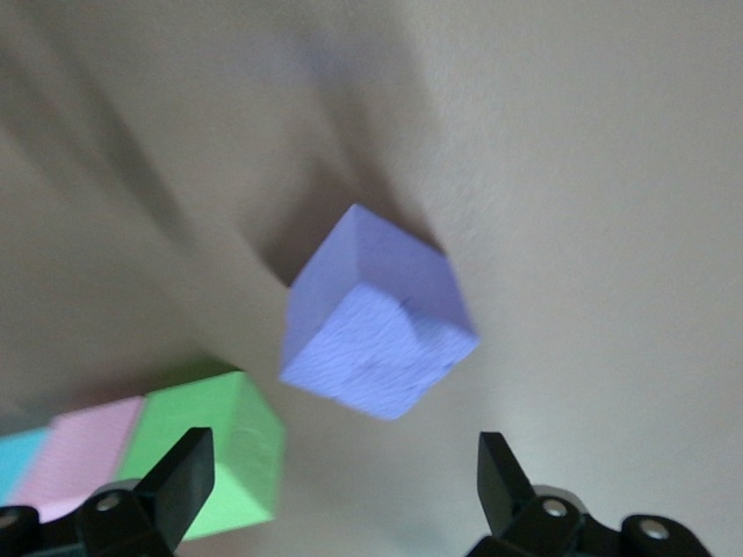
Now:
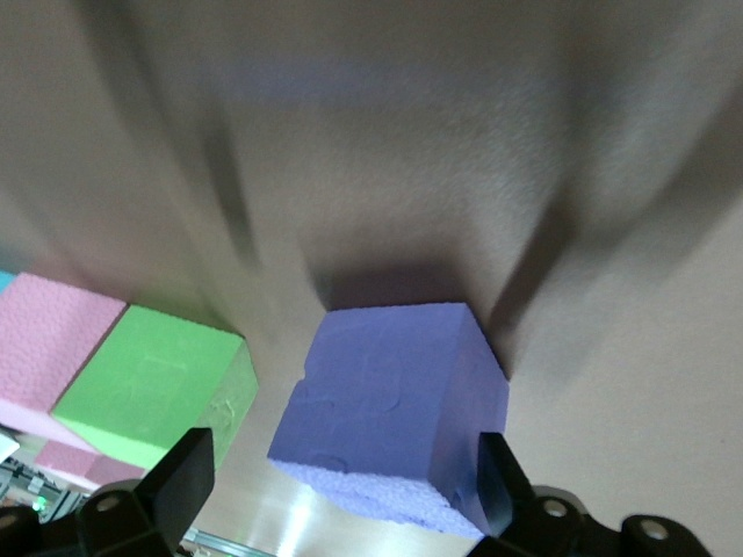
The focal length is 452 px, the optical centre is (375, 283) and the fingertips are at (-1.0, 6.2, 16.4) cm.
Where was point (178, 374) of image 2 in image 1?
[198, 418]
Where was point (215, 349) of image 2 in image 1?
[221, 388]
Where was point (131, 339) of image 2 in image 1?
[154, 414]
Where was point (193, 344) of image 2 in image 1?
[201, 393]
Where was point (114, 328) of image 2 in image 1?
[139, 414]
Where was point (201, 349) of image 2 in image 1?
[209, 393]
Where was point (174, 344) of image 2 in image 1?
[188, 400]
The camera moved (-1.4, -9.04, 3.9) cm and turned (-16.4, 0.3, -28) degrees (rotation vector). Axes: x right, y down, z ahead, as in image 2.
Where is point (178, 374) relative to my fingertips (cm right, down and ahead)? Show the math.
Match in image 1: (198, 418)
Lens distortion: small
Without the rotation = (198, 418) rotated by (16.4, -0.3, 28) degrees = (187, 193)
Shift in y = 193 - 374 = -181 px
Pixels from centre = 193 - 283 = -90 px
Depth = (focal length * move down - pixels from centre * move ahead) / shift = (452 * (-9.04) - (-90) * 3.9) / (-181) = (-4086.08 - (-351)) / (-181) = -3735.08 / (-181) = 20.6 cm
Right of the camera = (x - centre x) * depth / focal length = (178 - 375) * 20.6 / 452 = -9.0 cm
Down from the camera = (y - centre y) * depth / focal length = (374 - 283) * 20.6 / 452 = 4.1 cm
Offset = (right, down, depth) - fingertips = (-9.0, 4.1, 20.6) - (-1.0, 6.2, 16.4) = (-8.0, -2.1, 4.2) cm
Between the fingers? no
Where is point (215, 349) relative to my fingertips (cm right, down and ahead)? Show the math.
Match in image 1: (221, 388)
Lens distortion: small
Without the rotation = (221, 388) rotated by (16.4, -0.3, 28) degrees = (218, 177)
Shift in y = 177 - 349 = -172 px
Pixels from centre = 177 - 283 = -106 px
Depth = (focal length * move down - pixels from centre * move ahead) / shift = (452 * (-9.04) - (-106) * 3.9) / (-172) = (-4086.08 - (-413.4)) / (-172) = -3672.68 / (-172) = 21.4 cm
Right of the camera = (x - centre x) * depth / focal length = (215 - 375) * 21.4 / 452 = -7.6 cm
Down from the camera = (y - centre y) * depth / focal length = (349 - 283) * 21.4 / 452 = 3.1 cm
Offset = (right, down, depth) - fingertips = (-7.6, 3.1, 21.4) - (-1.0, 6.2, 16.4) = (-6.6, -3.1, 5.0) cm
Between the fingers? no
